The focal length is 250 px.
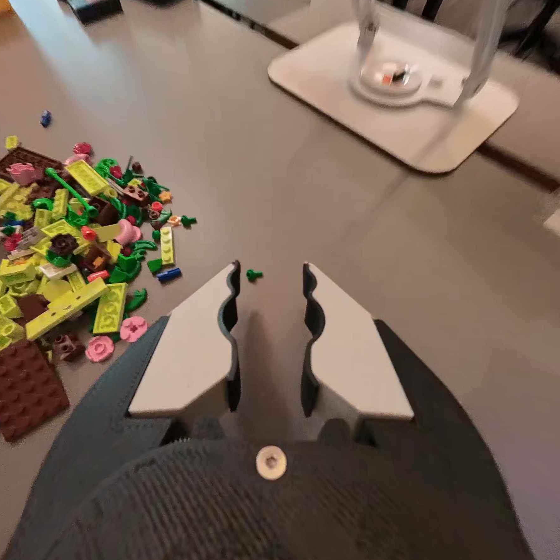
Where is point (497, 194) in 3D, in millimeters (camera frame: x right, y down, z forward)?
(181, -71, 220)

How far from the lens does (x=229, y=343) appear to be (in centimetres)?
8.0

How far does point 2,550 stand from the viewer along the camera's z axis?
11.2 centimetres

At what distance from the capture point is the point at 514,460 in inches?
5.37

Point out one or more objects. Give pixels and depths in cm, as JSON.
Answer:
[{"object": "scattered toy bricks", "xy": [52, 247], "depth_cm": 16.2}]

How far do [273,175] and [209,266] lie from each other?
10.1 cm

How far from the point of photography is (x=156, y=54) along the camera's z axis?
298mm

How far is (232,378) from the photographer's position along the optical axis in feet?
0.233

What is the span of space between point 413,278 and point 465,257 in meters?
0.046

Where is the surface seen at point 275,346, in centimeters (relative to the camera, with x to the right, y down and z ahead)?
(-0.4, 4.2, 15.9)

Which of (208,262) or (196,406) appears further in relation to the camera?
(208,262)

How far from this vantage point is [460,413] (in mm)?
63

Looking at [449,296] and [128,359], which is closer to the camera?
[128,359]

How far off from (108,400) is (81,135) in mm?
279

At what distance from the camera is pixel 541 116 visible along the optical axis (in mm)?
268

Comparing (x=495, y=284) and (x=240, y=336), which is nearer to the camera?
(x=240, y=336)

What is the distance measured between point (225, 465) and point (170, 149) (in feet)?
0.843

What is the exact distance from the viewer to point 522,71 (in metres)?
0.301
